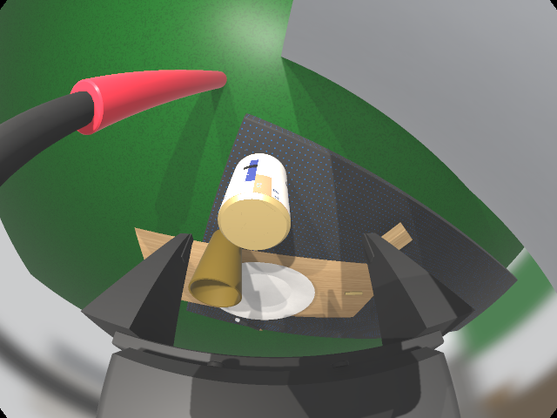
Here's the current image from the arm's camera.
Camera-wise, the block at (x=398, y=236) or the plate at (x=271, y=292), which is closer?
Answer: The block
Find the distance between the marker at (x=248, y=324) and the can at (x=256, y=204). A rough figure will do.
Answer: 51 cm
Which of these two is further from the camera: the can at (x=256, y=204), the marker at (x=248, y=324)?
Answer: The marker
Where along the depth axis is the surface at (x=253, y=128), counting from the camera? A rough figure will do.
Answer: 26 cm
